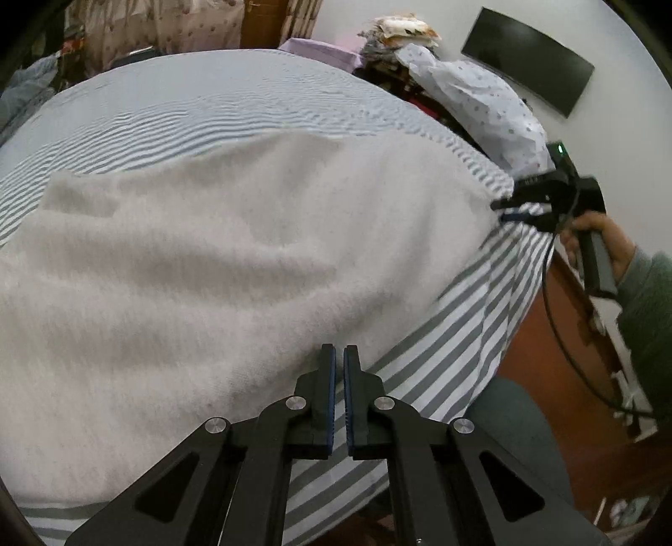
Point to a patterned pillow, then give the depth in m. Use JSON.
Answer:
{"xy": [483, 104], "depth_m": 0.978}

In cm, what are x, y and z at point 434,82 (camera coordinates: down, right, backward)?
(-119.7, 57.7, -110.6)

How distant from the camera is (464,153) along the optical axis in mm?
478

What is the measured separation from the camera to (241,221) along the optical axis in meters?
0.17

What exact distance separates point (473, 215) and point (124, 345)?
1.221ft

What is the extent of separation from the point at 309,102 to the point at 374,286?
399 millimetres

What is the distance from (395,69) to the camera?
4.311 feet

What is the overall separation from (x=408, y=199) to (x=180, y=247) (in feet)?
0.70

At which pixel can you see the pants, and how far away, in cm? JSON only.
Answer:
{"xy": [218, 268], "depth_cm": 14.4}

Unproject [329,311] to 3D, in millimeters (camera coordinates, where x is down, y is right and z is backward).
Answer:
(17, -4, -152)

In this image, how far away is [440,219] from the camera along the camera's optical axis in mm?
256

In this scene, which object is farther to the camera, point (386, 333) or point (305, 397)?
point (386, 333)

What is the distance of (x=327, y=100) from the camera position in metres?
0.42

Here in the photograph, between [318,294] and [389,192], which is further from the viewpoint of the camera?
[389,192]

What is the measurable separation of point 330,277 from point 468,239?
0.610 ft

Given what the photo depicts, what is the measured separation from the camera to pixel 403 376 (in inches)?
6.57

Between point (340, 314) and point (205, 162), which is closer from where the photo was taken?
point (340, 314)

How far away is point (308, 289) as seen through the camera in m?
0.16

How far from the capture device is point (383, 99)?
1.871 ft

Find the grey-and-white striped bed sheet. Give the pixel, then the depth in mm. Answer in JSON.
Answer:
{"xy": [462, 336], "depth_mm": 199}

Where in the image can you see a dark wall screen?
(529, 63)
